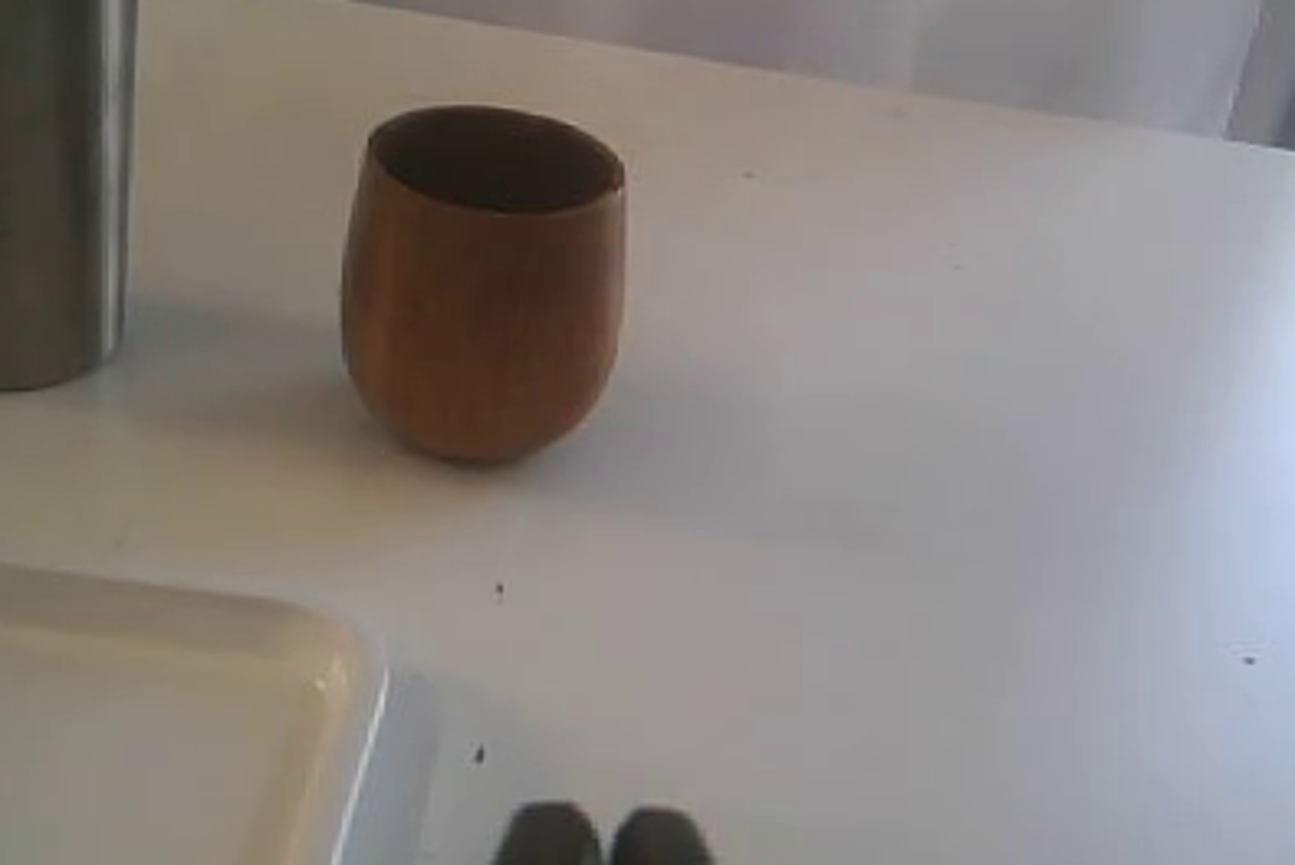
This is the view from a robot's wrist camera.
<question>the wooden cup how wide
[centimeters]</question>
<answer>7.2</answer>
